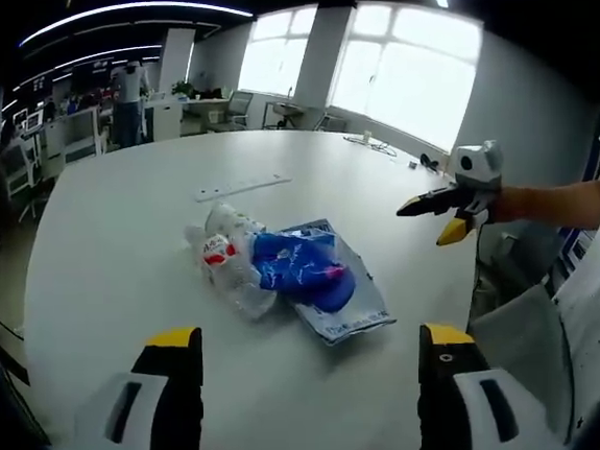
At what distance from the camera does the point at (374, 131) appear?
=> 2.37 m
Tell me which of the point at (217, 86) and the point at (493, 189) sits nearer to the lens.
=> the point at (493, 189)
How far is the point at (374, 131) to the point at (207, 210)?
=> 2.49 m
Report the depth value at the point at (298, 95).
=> 2.92 m
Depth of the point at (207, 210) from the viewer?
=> 0.42 m
